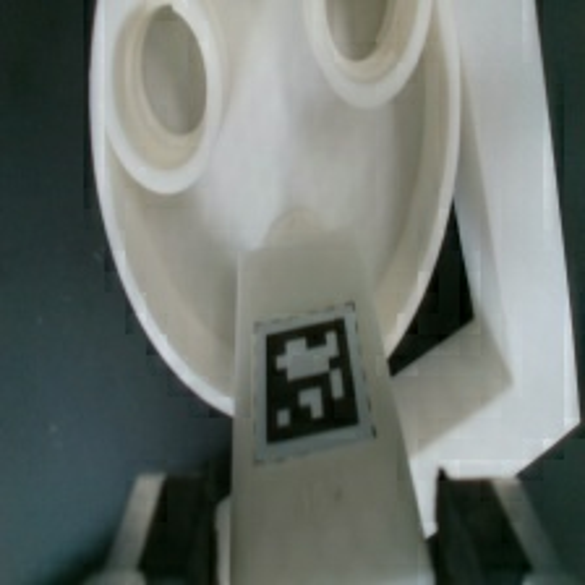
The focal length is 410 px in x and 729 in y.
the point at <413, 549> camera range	64 mm
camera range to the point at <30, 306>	155 mm
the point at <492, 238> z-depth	124 mm
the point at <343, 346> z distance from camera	101 mm
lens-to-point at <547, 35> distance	141 mm
